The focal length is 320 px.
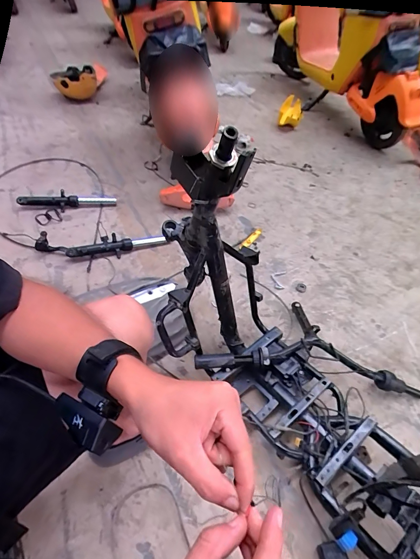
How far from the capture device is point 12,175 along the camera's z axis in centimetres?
132.6

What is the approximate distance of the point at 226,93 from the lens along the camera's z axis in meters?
1.875

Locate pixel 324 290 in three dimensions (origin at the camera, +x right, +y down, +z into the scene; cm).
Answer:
(39.0, 3.8, 109.6)

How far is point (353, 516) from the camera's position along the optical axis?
525mm

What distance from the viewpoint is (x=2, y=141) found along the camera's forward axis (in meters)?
1.465

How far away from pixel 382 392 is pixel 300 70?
1.791 metres

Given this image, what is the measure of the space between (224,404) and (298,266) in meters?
0.961

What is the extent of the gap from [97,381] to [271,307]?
2.611ft

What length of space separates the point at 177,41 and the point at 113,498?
1.347 m

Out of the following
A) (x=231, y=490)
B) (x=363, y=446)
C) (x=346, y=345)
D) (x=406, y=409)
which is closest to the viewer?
(x=231, y=490)

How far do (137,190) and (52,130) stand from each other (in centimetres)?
64.6

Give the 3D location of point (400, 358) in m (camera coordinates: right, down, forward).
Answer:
(0.562, 0.232, 0.949)

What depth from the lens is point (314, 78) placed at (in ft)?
5.753

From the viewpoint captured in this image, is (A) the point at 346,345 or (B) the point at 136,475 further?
(A) the point at 346,345

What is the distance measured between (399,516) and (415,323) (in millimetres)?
622

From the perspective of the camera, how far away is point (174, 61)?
1.114 metres

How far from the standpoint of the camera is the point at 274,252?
1186 millimetres

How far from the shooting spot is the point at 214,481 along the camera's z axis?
0.238 metres

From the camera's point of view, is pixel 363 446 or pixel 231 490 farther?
pixel 363 446

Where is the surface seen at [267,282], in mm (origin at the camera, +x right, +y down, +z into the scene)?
(197, 10, 1099)

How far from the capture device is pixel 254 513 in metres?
0.240

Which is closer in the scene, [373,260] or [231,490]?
[231,490]

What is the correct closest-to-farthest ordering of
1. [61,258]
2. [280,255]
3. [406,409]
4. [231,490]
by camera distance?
[231,490] < [406,409] < [61,258] < [280,255]
